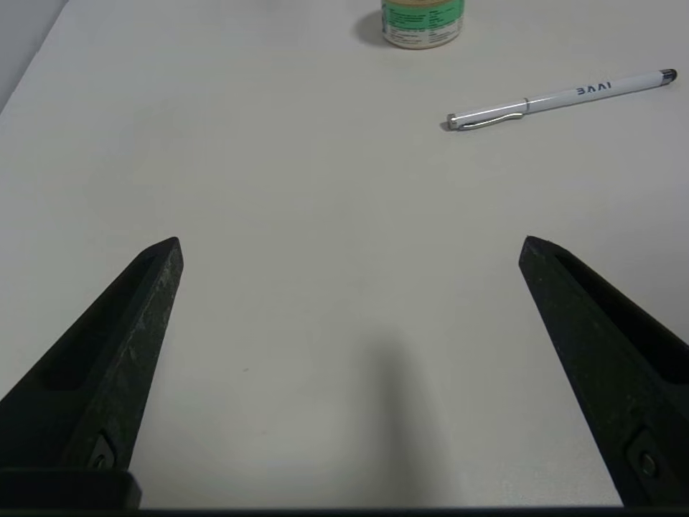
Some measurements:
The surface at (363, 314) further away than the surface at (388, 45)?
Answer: No.
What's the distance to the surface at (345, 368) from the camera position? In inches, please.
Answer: 7.7 inches.
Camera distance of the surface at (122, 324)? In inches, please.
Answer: 3.4 inches.
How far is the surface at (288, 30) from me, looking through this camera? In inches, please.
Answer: 15.2 inches.
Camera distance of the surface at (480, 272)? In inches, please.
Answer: 8.6 inches.
